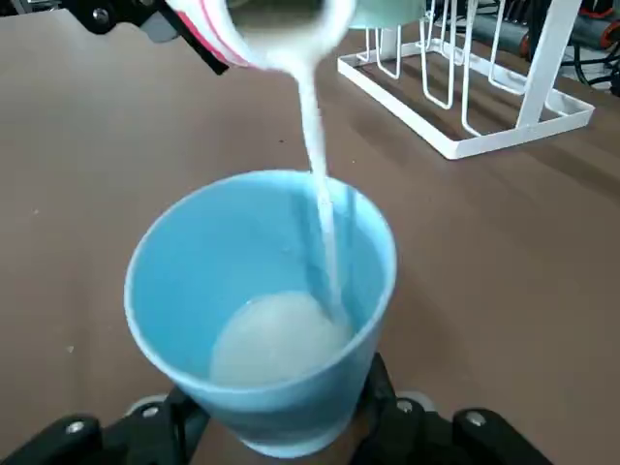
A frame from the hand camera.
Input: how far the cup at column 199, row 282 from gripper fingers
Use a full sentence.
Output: Measured from the fingertips, the cup at column 199, row 282 is 5.4 centimetres away.
